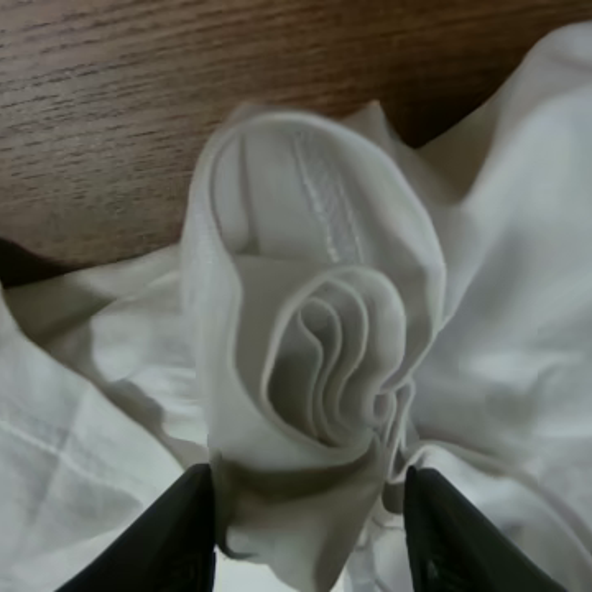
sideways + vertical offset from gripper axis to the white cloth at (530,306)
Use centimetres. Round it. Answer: Right: 5 cm, up: 2 cm.
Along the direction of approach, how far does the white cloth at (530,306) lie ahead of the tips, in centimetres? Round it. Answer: Around 4 cm.
